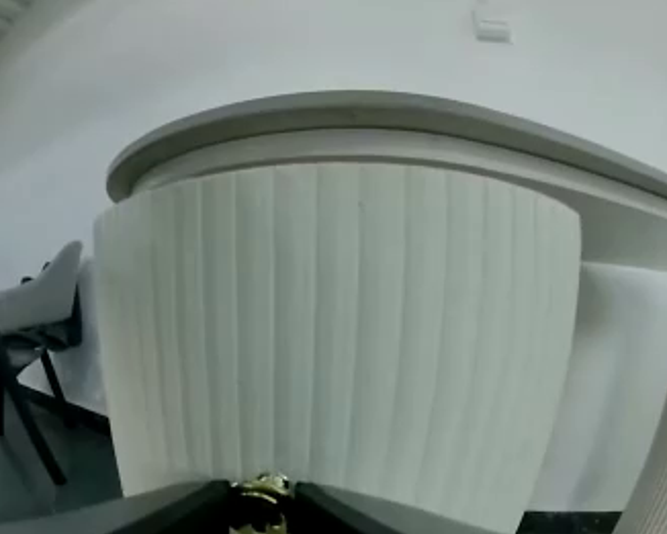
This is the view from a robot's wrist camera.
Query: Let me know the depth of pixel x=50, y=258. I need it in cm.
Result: I'd estimate 93.3 cm.
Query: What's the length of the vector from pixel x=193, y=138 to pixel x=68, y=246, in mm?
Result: Just about 915 mm.
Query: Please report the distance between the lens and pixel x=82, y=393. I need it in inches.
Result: Somewhere near 34.7 in.
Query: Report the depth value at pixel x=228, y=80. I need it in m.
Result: Around 0.831 m.
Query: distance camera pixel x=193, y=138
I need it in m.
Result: I'd estimate 0.166 m.
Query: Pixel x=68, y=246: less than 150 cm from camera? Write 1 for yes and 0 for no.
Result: 1
